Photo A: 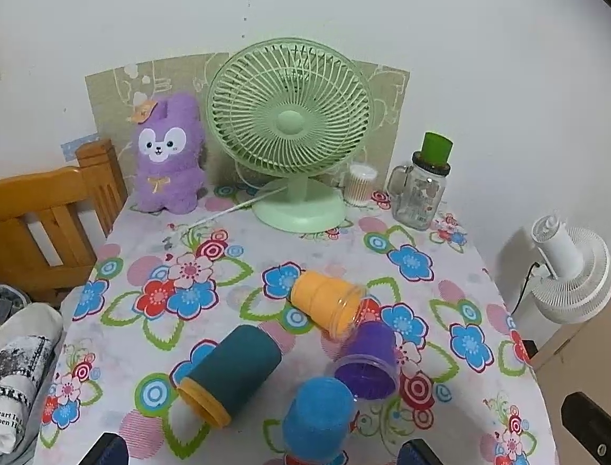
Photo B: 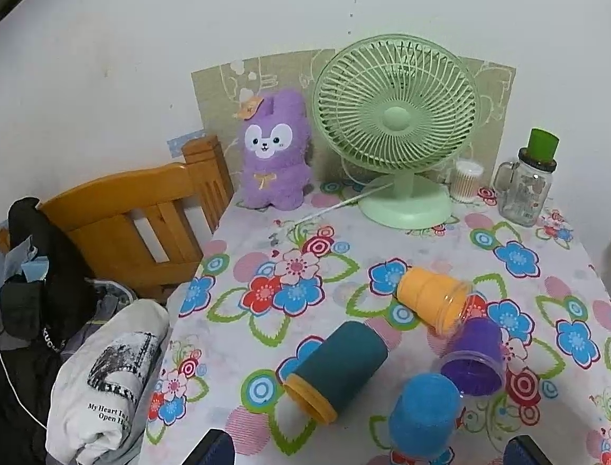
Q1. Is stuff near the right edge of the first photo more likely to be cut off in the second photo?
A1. yes

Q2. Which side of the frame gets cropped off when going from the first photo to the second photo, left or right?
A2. right

